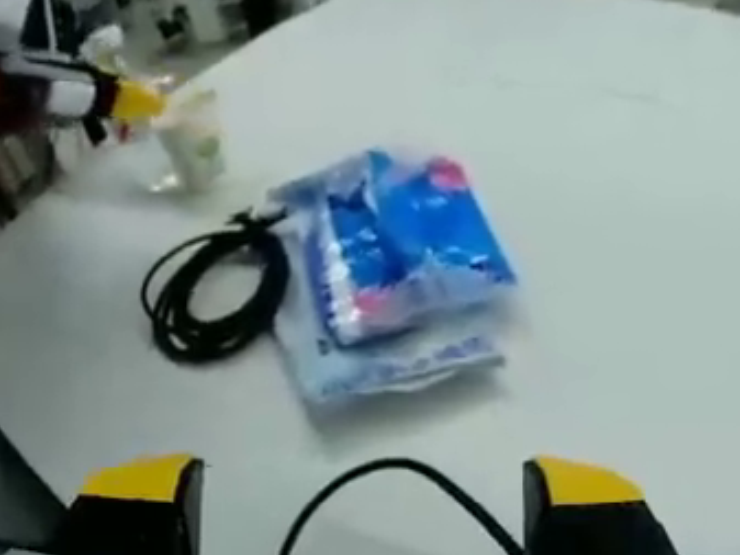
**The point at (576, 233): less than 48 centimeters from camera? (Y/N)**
Y

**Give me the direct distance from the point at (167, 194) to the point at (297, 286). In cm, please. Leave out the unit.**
22.4

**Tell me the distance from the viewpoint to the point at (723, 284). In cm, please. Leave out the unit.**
24.3

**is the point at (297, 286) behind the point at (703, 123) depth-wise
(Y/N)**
N

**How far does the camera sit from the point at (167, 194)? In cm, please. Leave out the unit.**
43.5

